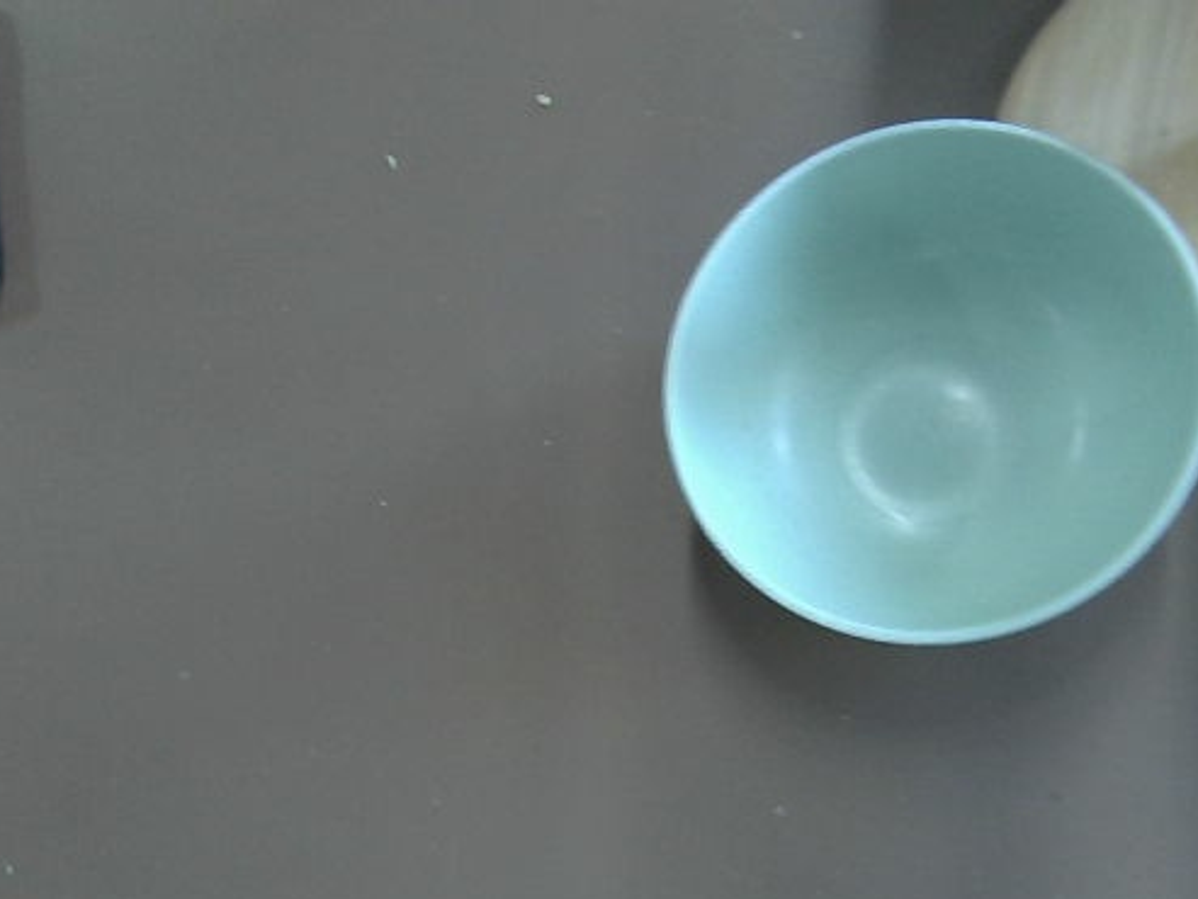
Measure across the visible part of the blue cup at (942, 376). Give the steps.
Physical span ≈ 13.4 cm
Edge pixels: (942, 122), (942, 642)
Span in the image = 642 - 122 = 520 px
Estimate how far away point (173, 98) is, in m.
0.408
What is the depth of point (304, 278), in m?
0.387
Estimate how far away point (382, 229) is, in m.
0.382
